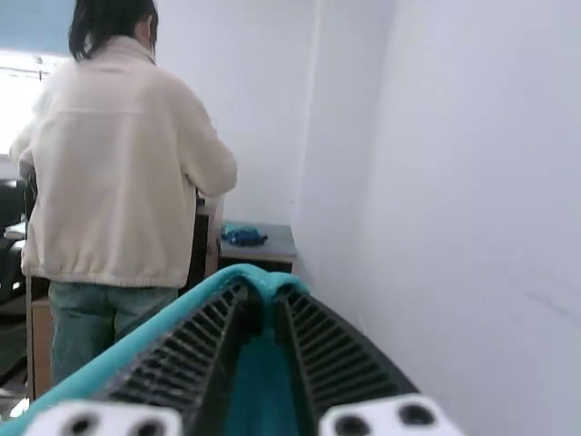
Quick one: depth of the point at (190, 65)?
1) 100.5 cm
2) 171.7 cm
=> 2
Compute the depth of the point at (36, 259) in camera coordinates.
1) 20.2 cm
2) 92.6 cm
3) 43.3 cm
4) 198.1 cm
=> 2
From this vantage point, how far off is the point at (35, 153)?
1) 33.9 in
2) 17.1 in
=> 1
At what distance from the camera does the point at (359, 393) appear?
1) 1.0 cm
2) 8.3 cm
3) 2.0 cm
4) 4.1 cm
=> 2
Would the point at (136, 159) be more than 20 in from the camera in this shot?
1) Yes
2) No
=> 1
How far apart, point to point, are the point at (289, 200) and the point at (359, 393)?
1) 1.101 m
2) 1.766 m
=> 2
